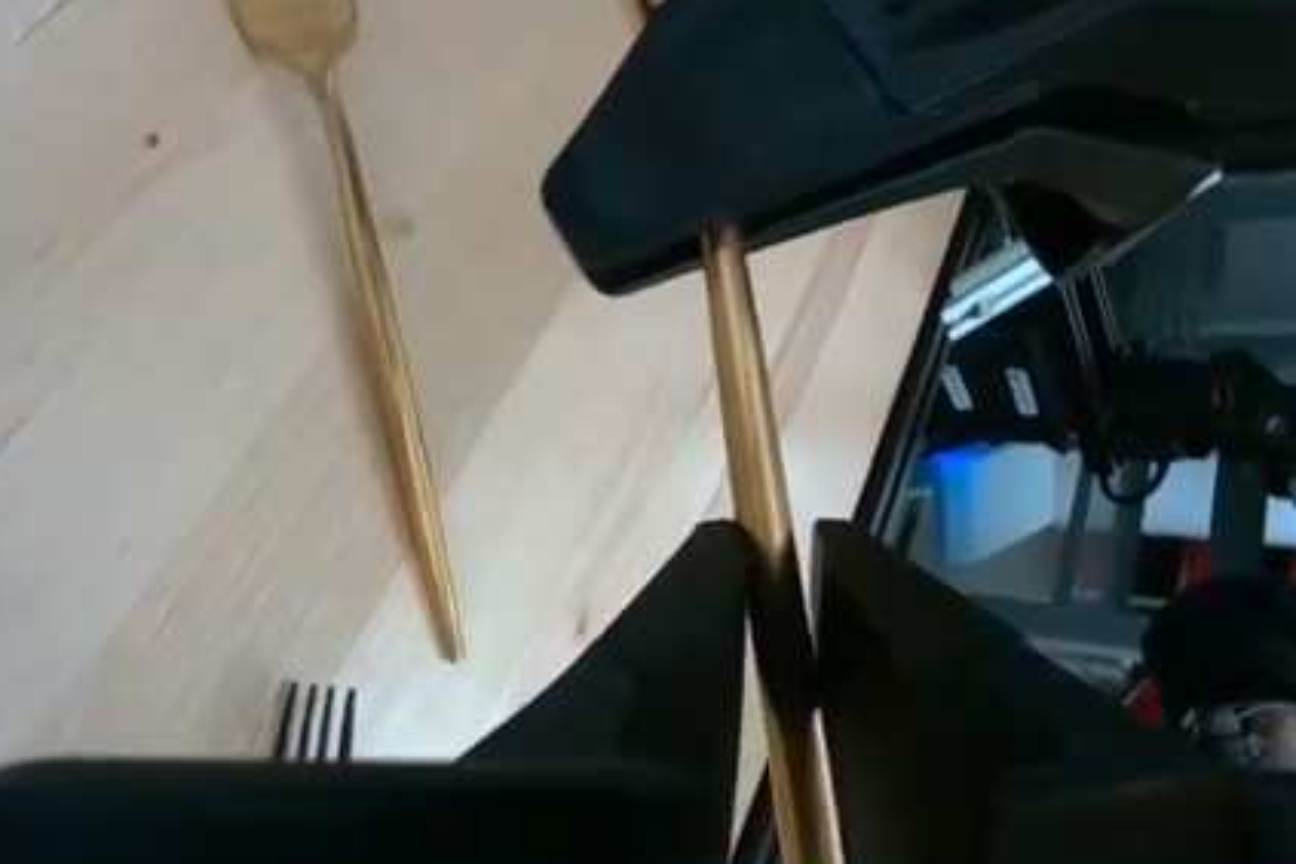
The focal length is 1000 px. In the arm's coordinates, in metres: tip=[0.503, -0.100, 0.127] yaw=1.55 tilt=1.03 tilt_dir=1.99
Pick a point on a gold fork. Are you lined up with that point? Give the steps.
Gold fork: at (292, 4)
Where the gripper would land if lowered vertically: (155, 504)
Offset right in the picture ≈ 0.019 m
Offset up in the picture ≈ 0.095 m
Picture right, in the arm's axes = (cos(yaw), sin(yaw)) = (cos(1.55), sin(1.55)) = (0.021, 1.000)
Picture up, in the arm's axes = (-sin(yaw), cos(yaw)) = (-1.000, 0.021)
Move = offset right · picture right + offset up · picture up = 0.019 · (0.021, 1.000) + 0.095 · (-1.000, 0.021) = (-0.095, 0.021) m
Goal = tip + move = (0.503, -0.100) + (-0.095, 0.021) = (0.408, -0.079) m
Distance to move = √((-0.095)² + 0.021²) = 0.097 m
Lined up (within 0.02 m)? 0.097 ≥ 0.02, so no
